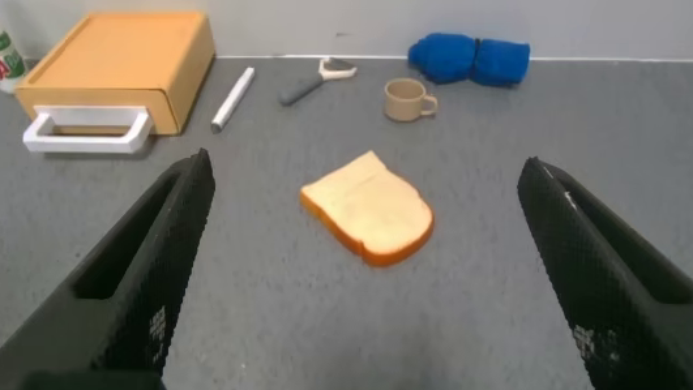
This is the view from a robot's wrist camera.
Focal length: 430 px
Input: Whats the length of the handle at pixel (120, 116)
[a] 15.4 centimetres
[b] 29.6 centimetres
[c] 8.0 centimetres
[d] 57.1 centimetres
Output: [a]
Input: The box at pixel (132, 58) to the handle at pixel (120, 116), how far?
[a] 9.4 centimetres
[b] 4.7 centimetres
Output: [a]
Input: What is the depth value of the handle at pixel (120, 116)?
[a] 34.7 centimetres
[b] 84.5 centimetres
[c] 131.8 centimetres
[d] 54.2 centimetres
Output: [d]
